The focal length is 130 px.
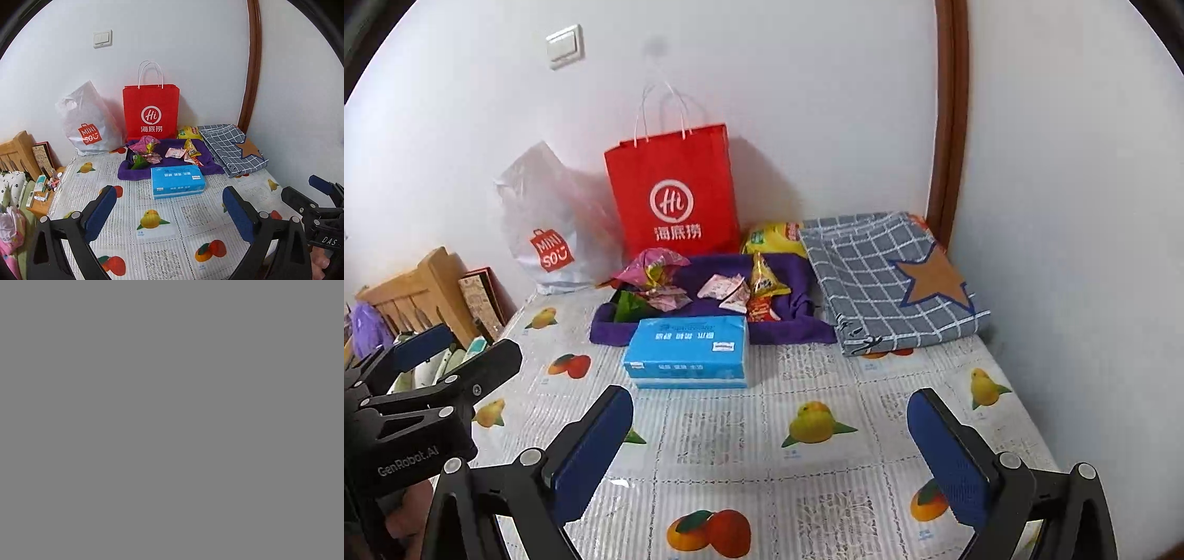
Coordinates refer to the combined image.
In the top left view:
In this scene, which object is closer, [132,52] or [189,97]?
[132,52]

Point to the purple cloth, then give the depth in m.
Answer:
[170, 160], 0.535 m

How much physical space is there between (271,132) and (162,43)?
709 millimetres

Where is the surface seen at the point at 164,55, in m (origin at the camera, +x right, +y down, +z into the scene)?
(-0.025, -0.433, 0.491)

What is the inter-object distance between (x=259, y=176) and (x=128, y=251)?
1.798ft

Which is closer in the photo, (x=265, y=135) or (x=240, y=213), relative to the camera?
(x=240, y=213)

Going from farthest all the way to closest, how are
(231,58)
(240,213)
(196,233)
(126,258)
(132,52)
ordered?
1. (231,58)
2. (132,52)
3. (196,233)
4. (126,258)
5. (240,213)

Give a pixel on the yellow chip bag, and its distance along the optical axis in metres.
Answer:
[189,131], 0.668 metres

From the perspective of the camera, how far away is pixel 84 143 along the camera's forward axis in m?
0.494

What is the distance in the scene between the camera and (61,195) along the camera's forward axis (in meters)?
0.329

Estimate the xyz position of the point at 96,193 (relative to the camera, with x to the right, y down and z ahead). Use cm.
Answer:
(-24.2, 14.3, 37.0)

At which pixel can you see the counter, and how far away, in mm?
[161,217], 325 mm

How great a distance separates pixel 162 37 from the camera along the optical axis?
437 mm

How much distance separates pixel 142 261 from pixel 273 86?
2.890 ft

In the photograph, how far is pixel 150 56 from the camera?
48.2 centimetres

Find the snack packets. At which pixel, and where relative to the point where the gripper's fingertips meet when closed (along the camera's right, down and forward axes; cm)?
[189,151], offset (7.9, -2.6, 41.7)

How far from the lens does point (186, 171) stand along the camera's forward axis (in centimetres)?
40.0

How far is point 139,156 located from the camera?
43.9cm

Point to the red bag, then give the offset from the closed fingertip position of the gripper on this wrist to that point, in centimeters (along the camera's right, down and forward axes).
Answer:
(150, 111), offset (-7.9, -19.3, 40.1)

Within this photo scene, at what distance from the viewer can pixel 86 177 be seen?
1.379ft

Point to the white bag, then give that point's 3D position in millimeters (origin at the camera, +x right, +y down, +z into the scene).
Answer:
(87,123), at (-325, -105, 445)

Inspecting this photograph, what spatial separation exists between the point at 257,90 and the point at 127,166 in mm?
794

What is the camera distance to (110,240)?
0.809 feet
